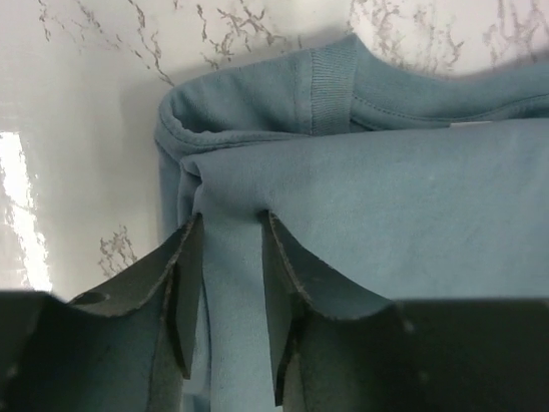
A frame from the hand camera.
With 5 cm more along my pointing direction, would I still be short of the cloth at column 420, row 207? no
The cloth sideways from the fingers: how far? 9.0 cm right
